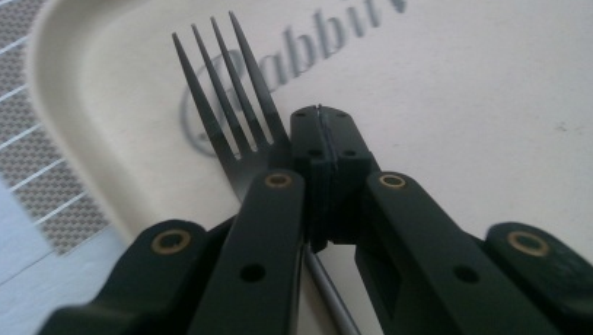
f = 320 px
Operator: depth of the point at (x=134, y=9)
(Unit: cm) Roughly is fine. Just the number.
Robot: 10
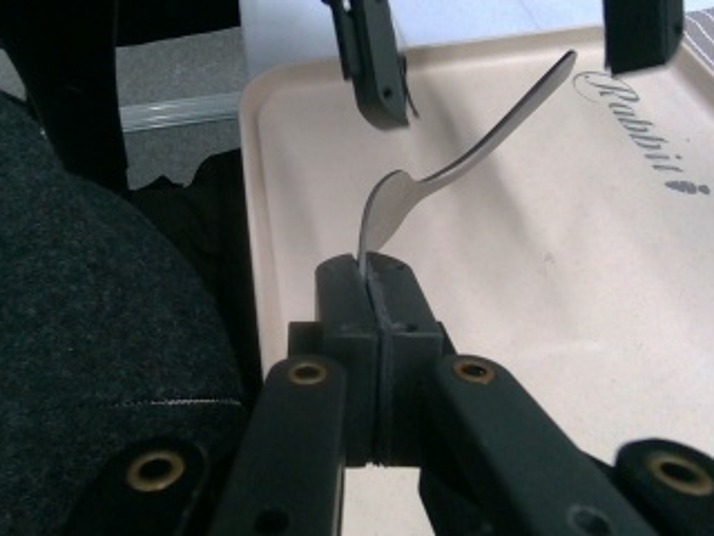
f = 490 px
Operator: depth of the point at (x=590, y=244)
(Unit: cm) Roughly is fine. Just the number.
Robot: 24
